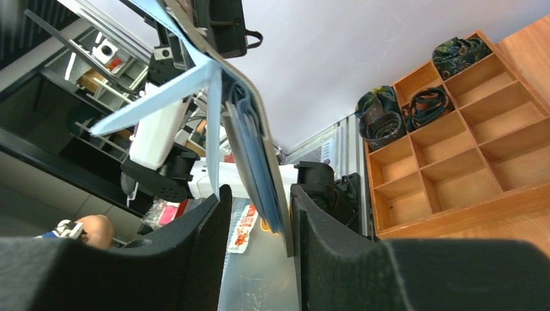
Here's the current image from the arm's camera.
- Length of the straight line joining the spot at (x=279, y=149) and the spot at (x=65, y=230)? [centimeters] Just the number.
= 66.4
- Length of the straight line joining the spot at (x=50, y=173) and the spot at (x=28, y=195)? [centimeters] Just the number.
= 47.6
- Length of the straight line joining the spot at (x=156, y=220) and the spot at (x=276, y=212)? [centimeters] Just the number.
= 367.4
